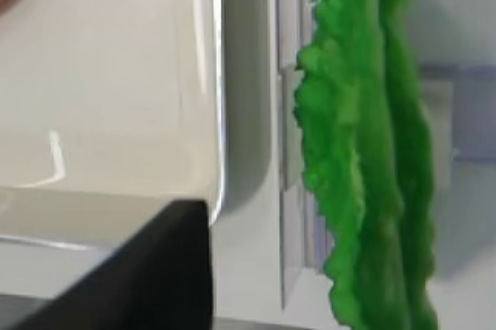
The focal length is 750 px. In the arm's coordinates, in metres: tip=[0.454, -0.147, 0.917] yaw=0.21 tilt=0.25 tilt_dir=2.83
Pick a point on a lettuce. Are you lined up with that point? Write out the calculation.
Lettuce: at (370, 195)
Going straight down, the gripper lands at: (407, 143)
Gap right in the image: about -0.006 m
Gap up in the image: about -0.007 m
Image right, in the arm's axes = (cos(yaw), sin(yaw)) = (cos(0.21), sin(0.21)) = (0.978, 0.208)
Image up, in the arm's axes = (-sin(yaw), cos(yaw)) = (-0.208, 0.978)
Move = gap right * image right + gap up * image up = -0.006 * (0.978, 0.208) + (-0.007) * (-0.208, 0.978) = (-0.004, -0.008) m
Goal = tip + move = (0.454, -0.147) + (-0.004, -0.008) = (0.450, -0.155) m
Distance to move = sqrt((-0.004)^2 + (-0.008)^2) = 0.009 m
Lined up (within 0.02 m)? 0.009 < 0.02, so yes
